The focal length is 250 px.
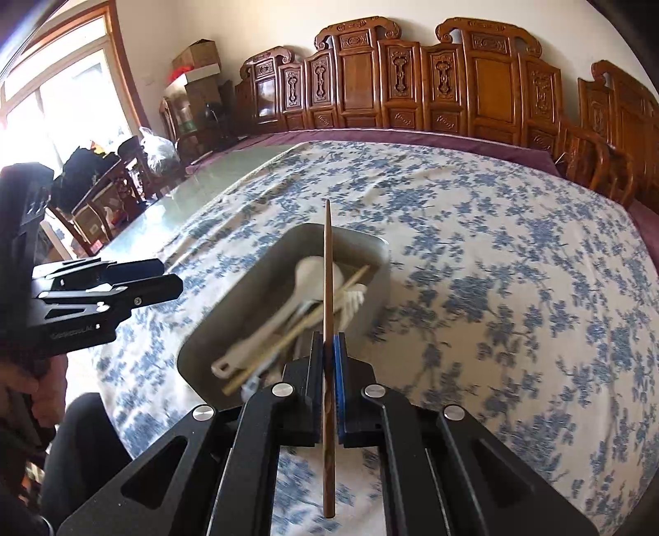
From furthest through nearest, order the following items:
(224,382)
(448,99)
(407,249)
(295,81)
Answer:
(295,81)
(448,99)
(407,249)
(224,382)

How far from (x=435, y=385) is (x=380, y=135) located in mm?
1123

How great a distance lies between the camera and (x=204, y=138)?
1482 mm

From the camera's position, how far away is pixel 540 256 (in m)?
0.246

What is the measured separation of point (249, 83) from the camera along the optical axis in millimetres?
1396

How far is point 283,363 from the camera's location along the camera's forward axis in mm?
216

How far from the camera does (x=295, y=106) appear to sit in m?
1.337

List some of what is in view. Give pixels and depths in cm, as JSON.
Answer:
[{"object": "floral cloth", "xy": [495, 289], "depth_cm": 23.3}, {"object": "brown chopstick", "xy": [328, 289], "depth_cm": 14.7}]

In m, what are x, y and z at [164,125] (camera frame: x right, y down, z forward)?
(-1.347, -1.261, 1.487)

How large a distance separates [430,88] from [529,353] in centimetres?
123.9

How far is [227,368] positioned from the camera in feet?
0.654

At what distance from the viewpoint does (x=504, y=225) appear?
0.980ft

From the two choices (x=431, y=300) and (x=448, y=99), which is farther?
(x=448, y=99)

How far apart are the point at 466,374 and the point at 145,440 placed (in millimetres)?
328

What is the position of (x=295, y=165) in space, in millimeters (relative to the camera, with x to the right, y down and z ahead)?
(-80, -277, 580)

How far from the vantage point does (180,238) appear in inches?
17.69

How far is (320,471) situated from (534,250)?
0.348 m

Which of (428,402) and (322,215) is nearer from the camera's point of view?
(428,402)
